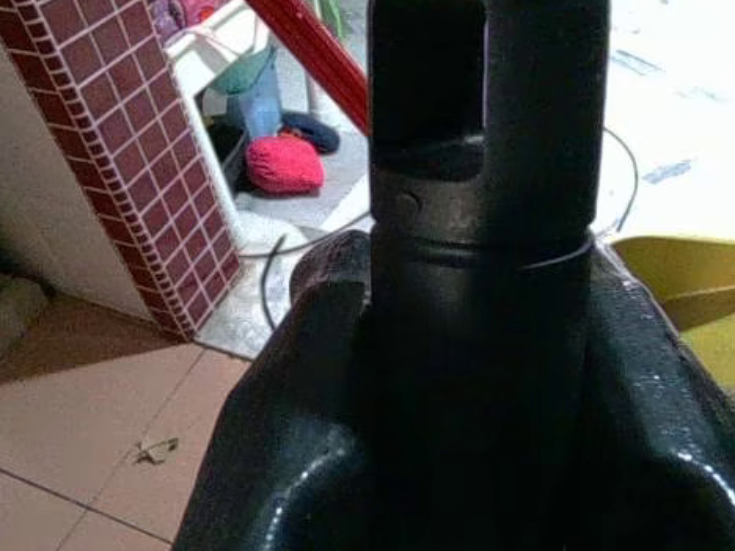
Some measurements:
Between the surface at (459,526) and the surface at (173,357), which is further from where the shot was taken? The surface at (173,357)
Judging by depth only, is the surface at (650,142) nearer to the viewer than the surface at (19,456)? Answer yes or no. No
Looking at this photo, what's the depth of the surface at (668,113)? 126.8 cm
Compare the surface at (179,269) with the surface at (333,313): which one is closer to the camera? The surface at (333,313)
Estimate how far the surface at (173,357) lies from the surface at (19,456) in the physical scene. 24.7 cm
